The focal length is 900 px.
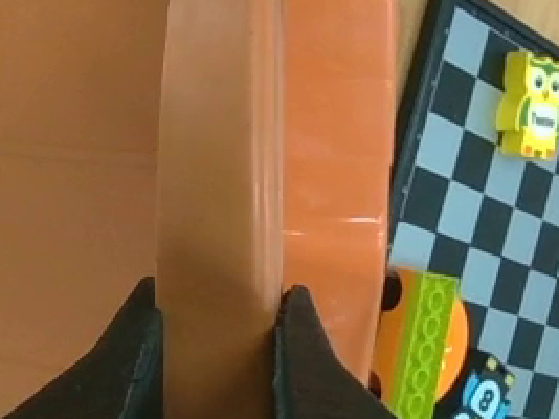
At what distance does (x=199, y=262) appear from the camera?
12.3 cm

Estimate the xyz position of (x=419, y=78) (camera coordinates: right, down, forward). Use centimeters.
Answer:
(8.9, -8.3, 57.2)

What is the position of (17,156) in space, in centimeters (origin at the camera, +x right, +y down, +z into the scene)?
(-4.8, -1.0, 16.2)

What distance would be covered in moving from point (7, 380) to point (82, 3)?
73mm

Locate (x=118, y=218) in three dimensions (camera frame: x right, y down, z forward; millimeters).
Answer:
(-29, 2, 160)

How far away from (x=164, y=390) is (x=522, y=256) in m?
0.587

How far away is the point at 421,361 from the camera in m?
0.554

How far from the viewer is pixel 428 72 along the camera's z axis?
1.879 ft

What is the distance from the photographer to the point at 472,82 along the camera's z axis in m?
0.599

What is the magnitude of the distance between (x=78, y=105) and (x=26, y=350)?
48mm

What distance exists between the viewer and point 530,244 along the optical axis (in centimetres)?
65.7

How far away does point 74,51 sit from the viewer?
0.508 feet

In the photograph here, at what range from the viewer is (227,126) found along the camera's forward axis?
12.0 cm

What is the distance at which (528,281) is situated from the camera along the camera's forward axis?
0.661 metres

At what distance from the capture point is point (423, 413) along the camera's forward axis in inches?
22.13
